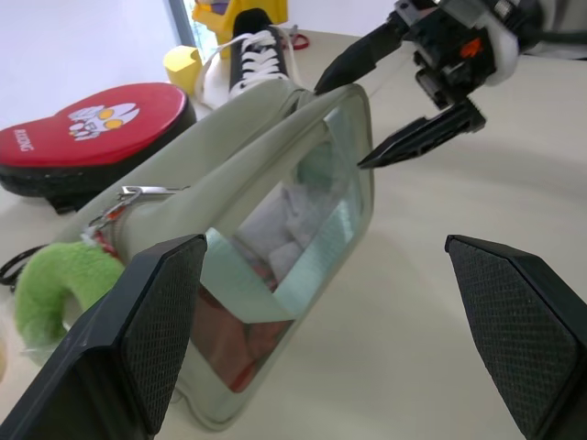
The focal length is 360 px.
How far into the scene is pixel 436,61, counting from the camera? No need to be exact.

Around 235mm.

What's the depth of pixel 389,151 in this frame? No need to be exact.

Around 255mm.

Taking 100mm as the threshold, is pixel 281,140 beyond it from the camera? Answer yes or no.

Yes.

